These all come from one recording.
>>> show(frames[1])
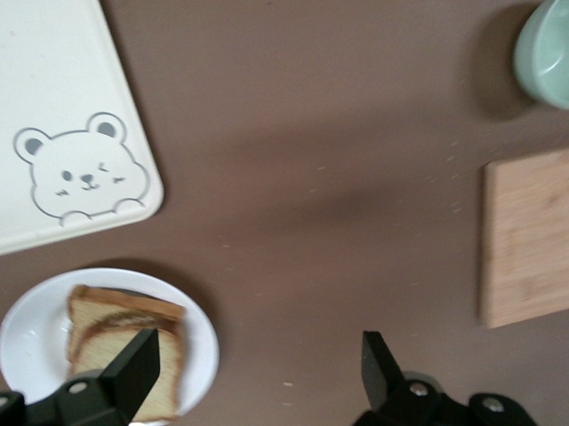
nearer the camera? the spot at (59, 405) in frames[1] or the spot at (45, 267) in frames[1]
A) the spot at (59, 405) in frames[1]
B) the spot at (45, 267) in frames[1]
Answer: A) the spot at (59, 405) in frames[1]
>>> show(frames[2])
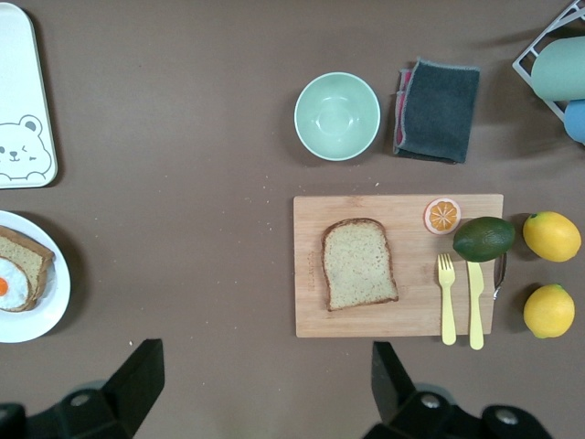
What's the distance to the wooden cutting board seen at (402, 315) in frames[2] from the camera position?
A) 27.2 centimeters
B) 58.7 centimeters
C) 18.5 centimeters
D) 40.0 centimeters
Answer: B) 58.7 centimeters
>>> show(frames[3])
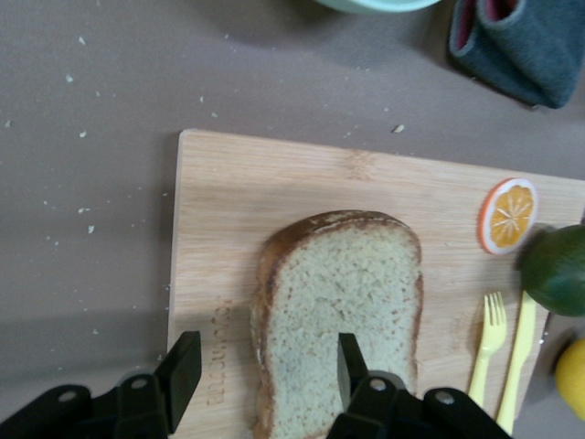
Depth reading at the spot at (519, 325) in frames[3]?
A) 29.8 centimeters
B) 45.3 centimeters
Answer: A) 29.8 centimeters
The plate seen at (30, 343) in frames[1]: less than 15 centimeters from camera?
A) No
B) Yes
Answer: A) No
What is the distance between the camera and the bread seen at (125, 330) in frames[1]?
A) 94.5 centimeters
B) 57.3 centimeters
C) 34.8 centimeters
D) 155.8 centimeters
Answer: C) 34.8 centimeters
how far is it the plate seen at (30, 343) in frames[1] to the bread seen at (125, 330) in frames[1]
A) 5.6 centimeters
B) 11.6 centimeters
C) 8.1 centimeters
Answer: B) 11.6 centimeters
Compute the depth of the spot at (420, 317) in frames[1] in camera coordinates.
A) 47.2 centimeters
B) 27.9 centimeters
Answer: A) 47.2 centimeters
